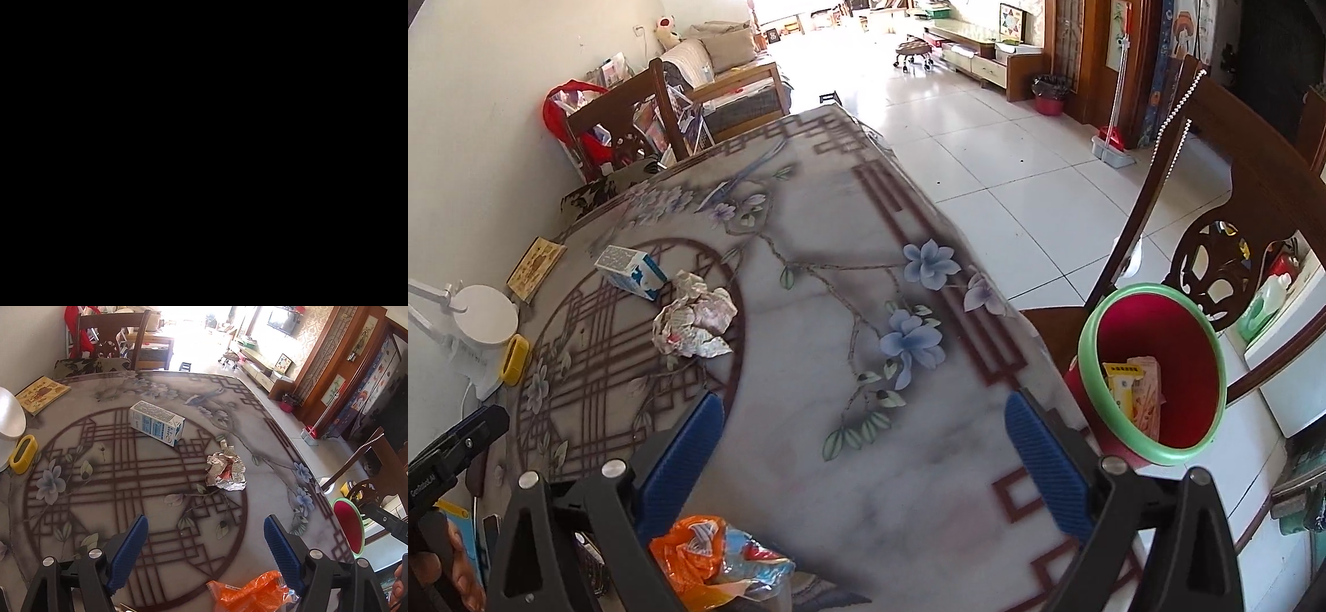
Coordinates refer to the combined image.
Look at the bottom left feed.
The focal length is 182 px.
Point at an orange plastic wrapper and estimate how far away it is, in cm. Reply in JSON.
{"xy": [249, 605], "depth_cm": 18.4}
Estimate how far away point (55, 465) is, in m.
0.258
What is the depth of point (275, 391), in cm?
240.9
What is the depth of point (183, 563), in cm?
23.5
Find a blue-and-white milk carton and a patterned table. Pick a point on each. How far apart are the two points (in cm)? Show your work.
Blue-and-white milk carton: pixel (157, 423), depth ≈ 32.9 cm
Patterned table: pixel (153, 478), depth ≈ 30.6 cm
Difference in the image plane ≈ 10.4 cm
Depth difference = 32.9 − 30.6 = 2.3 cm
Distance = √(difference in the image plane² + depth difference²) = √(10.4² + 2.3²) = 10.7 cm
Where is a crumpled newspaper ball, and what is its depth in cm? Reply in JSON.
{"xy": [224, 469], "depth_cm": 29.6}
